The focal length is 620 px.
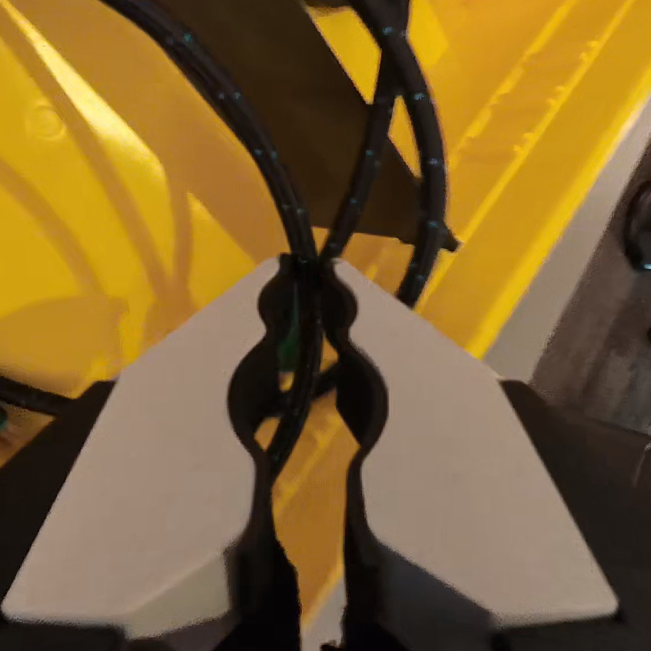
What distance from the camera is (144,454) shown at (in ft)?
0.270

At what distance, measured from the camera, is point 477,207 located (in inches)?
7.90

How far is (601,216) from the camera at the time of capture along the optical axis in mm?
378

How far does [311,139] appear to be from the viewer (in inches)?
7.08

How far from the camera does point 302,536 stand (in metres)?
0.161

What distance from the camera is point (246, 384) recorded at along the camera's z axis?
3.84 inches

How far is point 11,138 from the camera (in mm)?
182

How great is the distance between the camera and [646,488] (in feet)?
3.807
